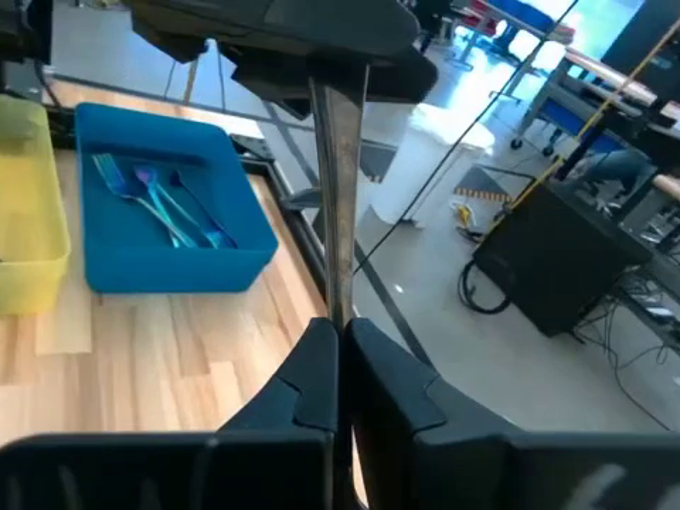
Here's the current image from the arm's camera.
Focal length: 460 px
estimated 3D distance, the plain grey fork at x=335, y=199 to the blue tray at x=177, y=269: 0.35 m
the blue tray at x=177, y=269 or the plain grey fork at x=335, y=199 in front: the plain grey fork
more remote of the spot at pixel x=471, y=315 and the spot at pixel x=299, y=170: the spot at pixel x=299, y=170
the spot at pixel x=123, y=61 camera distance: 2.65 m
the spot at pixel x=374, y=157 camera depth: 3.18 m
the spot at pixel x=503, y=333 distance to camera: 2.23 m
